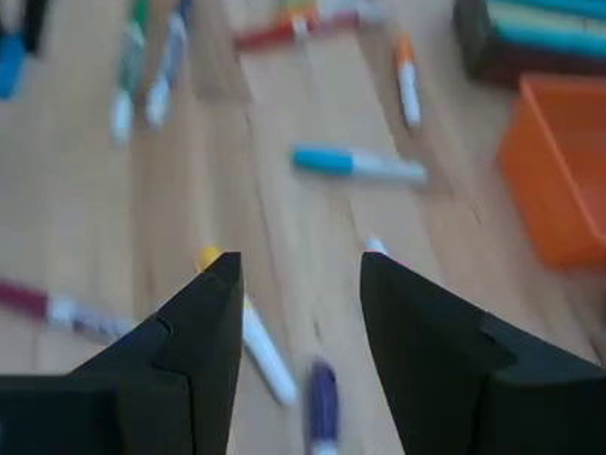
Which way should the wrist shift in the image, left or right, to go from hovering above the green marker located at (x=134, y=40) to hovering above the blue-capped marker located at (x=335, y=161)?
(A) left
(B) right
B
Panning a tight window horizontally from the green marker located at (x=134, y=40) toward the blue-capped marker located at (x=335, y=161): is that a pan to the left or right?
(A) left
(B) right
B
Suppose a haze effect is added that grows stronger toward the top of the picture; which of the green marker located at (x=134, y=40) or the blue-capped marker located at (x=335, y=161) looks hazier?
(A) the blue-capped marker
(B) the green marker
B
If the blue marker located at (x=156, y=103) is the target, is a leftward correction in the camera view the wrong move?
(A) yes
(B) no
B
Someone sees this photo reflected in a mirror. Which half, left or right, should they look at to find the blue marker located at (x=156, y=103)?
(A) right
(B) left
A
